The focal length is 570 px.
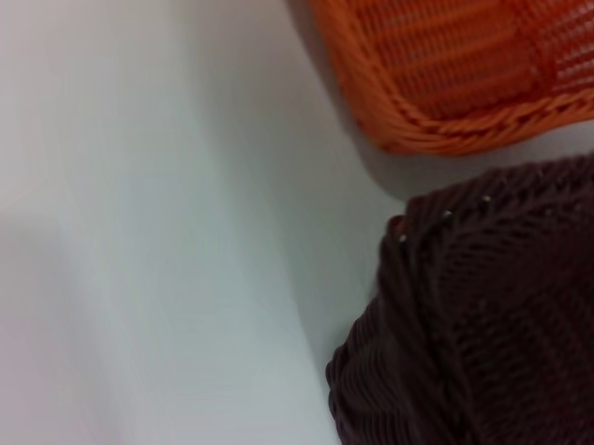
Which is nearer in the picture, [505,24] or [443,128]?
[443,128]

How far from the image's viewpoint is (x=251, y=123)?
0.322 meters

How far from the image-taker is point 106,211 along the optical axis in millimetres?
291

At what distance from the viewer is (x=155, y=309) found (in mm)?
286

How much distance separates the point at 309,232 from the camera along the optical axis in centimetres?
31.6

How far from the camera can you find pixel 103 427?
0.267 m

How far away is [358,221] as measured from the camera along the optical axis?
0.325 m

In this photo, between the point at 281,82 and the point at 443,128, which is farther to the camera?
the point at 281,82

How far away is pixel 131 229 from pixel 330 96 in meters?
0.139

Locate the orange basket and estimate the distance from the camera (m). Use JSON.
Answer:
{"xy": [447, 73], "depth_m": 0.355}

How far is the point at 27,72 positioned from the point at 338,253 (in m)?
0.189

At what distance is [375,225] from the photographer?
12.88 inches

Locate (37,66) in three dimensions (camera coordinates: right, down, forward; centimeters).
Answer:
(-13.5, -8.1, 29.9)

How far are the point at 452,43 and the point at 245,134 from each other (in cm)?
14.7

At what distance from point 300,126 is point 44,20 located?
0.147m

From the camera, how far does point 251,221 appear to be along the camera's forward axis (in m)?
0.309

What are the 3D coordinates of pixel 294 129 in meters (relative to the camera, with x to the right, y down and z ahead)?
(-0.001, -0.054, 0.328)
